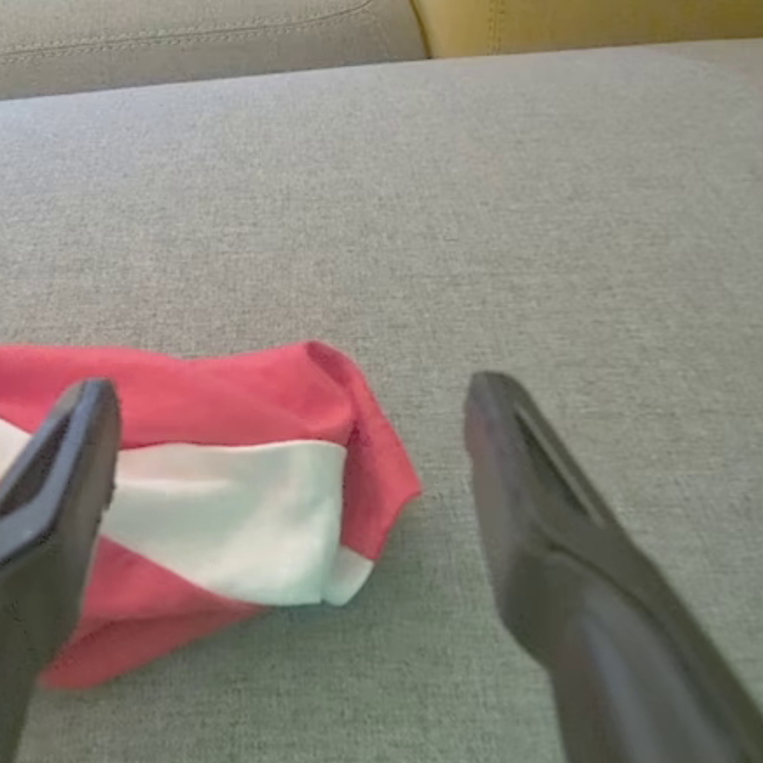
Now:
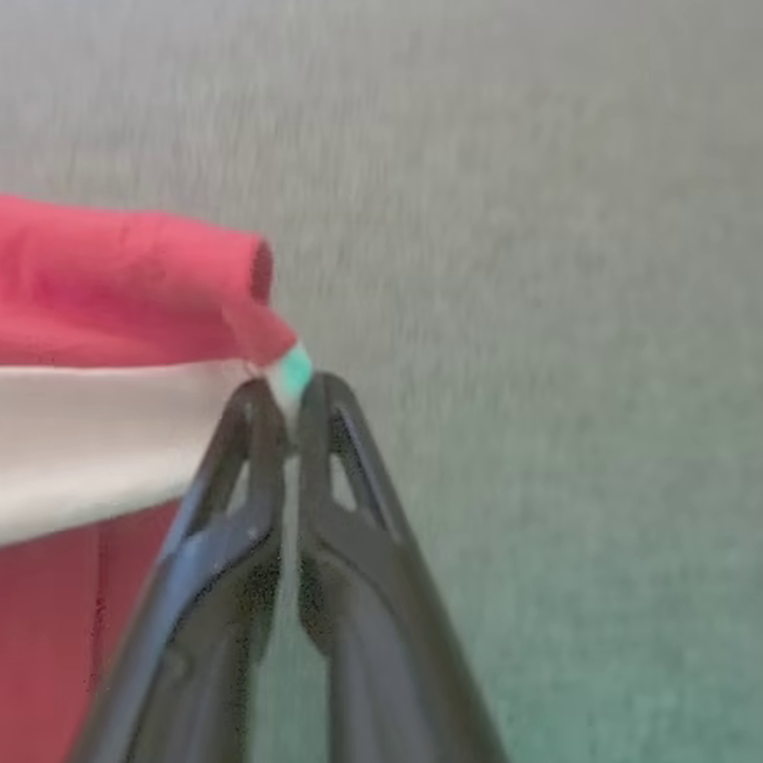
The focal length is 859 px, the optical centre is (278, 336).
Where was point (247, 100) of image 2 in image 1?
[172, 239]
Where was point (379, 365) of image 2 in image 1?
hidden
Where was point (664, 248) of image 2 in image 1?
[445, 317]
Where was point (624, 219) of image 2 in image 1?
[420, 301]
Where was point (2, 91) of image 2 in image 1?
out of view
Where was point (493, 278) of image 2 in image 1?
[337, 339]
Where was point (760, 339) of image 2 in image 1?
[501, 365]
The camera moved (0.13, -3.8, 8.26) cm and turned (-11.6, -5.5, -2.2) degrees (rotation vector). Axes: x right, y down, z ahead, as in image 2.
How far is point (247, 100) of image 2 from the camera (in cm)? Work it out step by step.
In image 1: (172, 239)
Lens distortion: small
Corrected for the turn = (172, 239) rotated by (11.6, 5.5, 2.2) degrees = (260, 55)
Shift in y = 55 - 100 = -45 px
Pixels from centre = 55 - 336 = -281 px
Depth = (focal length * move down - pixels from centre * move ahead) / shift = (859 * (-3.8) - (-281) * 8.26) / (-45) = (-3264.2 - (-2321.06)) / (-45) = -943.14 / (-45) = 21.0 cm
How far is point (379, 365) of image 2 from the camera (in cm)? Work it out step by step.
In image 1: hidden, so can't triangulate
Depth by eye ≈ 15.9 cm
